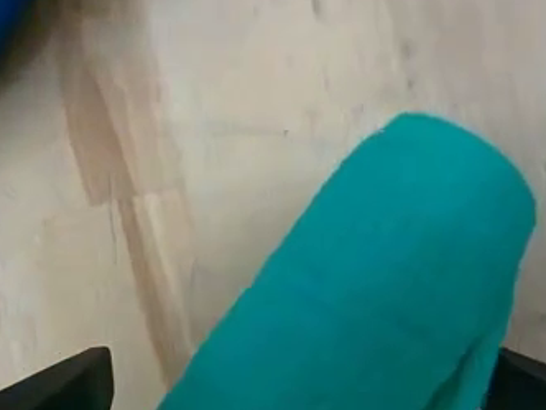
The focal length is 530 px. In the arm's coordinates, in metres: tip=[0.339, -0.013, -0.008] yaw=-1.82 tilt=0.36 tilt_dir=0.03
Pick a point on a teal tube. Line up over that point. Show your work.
Teal tube: pixel (328, 368)
Where the gripper would land: (298, 366)
Offset right in the picture: about 0.006 m
Offset up in the picture: about 0.002 m
Picture right, in the arm's axes = (cos(yaw), sin(yaw)) = (cos(-1.82), sin(-1.82)) = (-0.247, -0.969)
Picture up, in the arm's axes = (-sin(yaw), cos(yaw)) = (0.969, -0.247)
Move = offset right * picture right + offset up * picture up = 0.006 * (-0.247, -0.969) + 0.002 * (0.969, -0.247) = (0.000, -0.006) m
New position = tip + move = (0.339, -0.013) + (0.000, -0.006) = (0.339, -0.019) m
Length of the move = sqrt(0.000^2 + (-0.006)^2) = 0.006 m
Lined up before moving (within 0.02 m)? 0.006 < 0.02, so yes
